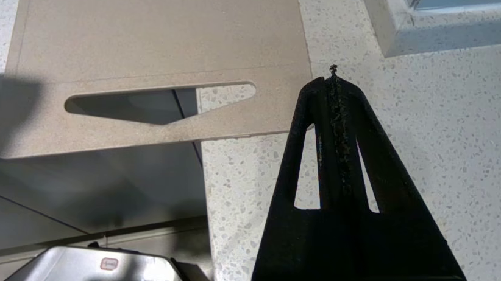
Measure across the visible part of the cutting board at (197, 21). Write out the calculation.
Physical span ≈ 25.3 cm
Edges: (16, 21), (300, 21)
Apparent span = 300 - 16 = 284 px
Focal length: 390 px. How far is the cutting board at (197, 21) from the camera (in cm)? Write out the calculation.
Distance from the camera = focal length · physical span / apparent span = 390 · 25.3 / 284 = 34.7 cm
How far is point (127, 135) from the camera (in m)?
0.305
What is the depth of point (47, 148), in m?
0.296
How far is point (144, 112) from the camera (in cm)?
33.1
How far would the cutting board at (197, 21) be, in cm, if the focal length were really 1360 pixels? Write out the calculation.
Distance from the camera = focal length · physical span / apparent span = 1360 · 25.3 / 284 = 121.2 cm
